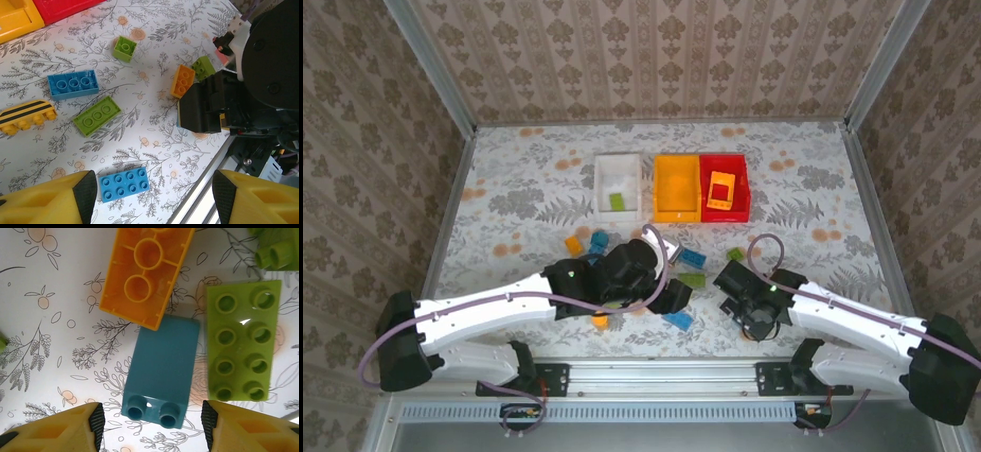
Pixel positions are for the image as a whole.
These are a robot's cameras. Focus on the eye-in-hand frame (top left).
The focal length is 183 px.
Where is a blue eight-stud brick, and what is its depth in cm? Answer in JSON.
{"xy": [123, 183], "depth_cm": 23.8}
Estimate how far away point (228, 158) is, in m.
0.326
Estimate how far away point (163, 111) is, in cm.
31.3
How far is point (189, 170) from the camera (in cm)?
29.4
